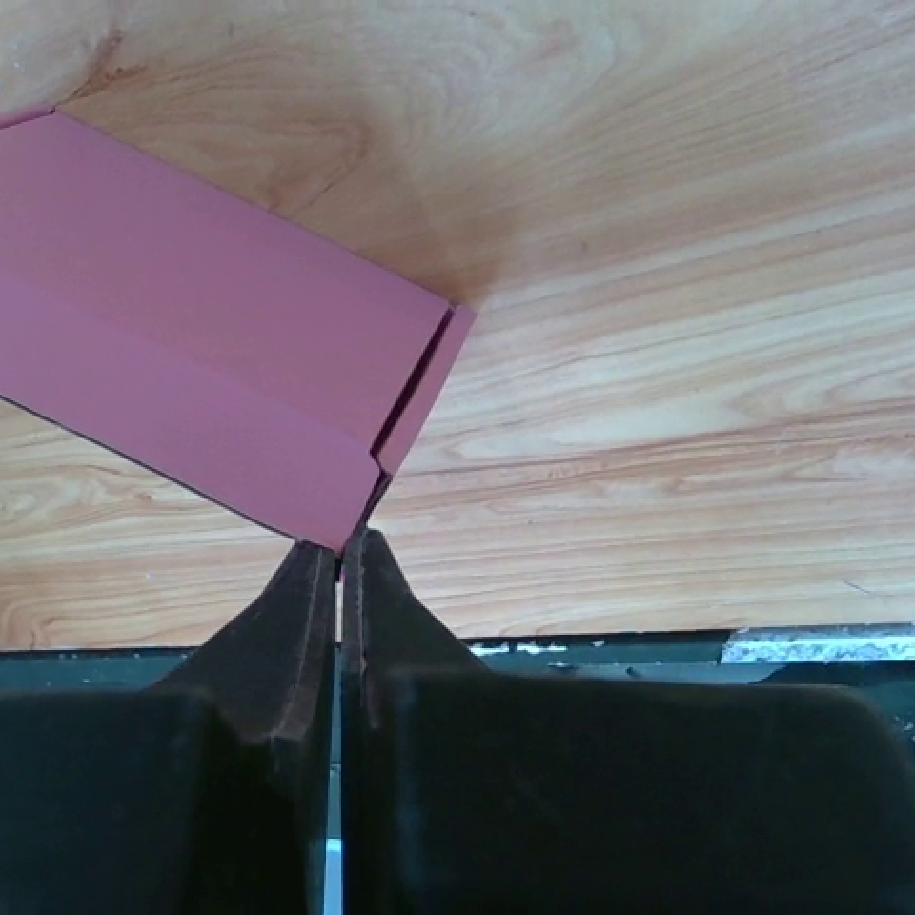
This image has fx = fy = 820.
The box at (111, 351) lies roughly 52 mm from the fingertips.
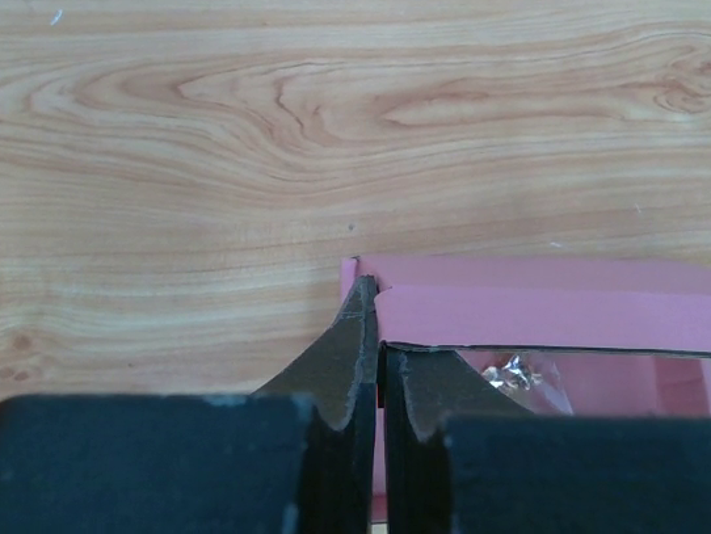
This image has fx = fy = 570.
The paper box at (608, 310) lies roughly 56 mm from the fingertips.
